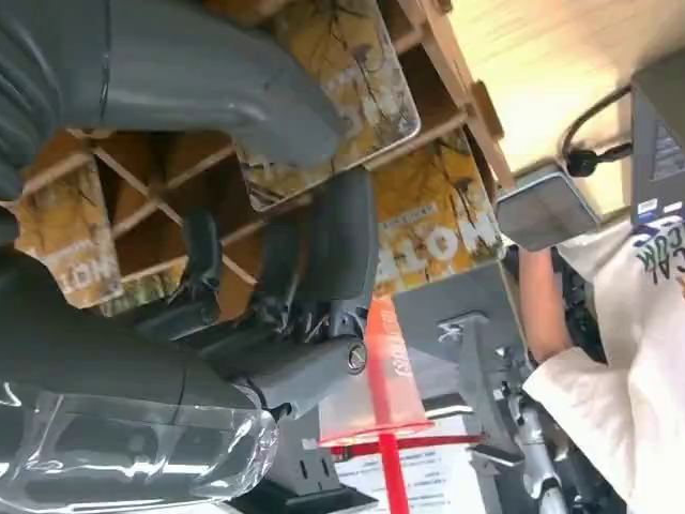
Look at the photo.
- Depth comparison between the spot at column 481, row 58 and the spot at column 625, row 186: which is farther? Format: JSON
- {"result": "spot at column 625, row 186"}
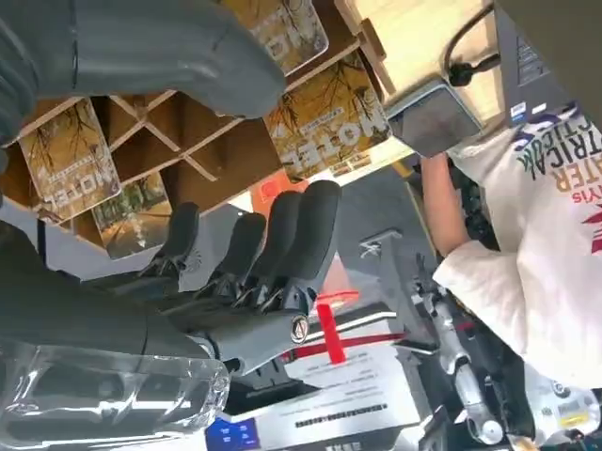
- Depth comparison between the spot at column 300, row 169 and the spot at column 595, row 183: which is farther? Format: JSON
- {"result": "spot at column 595, row 183"}
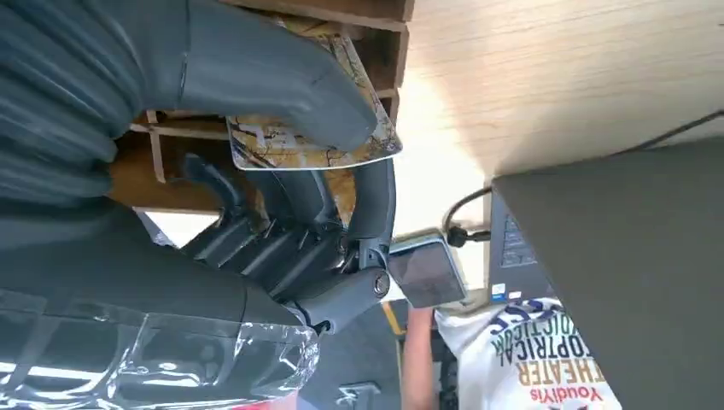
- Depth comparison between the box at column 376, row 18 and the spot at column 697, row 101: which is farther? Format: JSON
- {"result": "spot at column 697, row 101"}
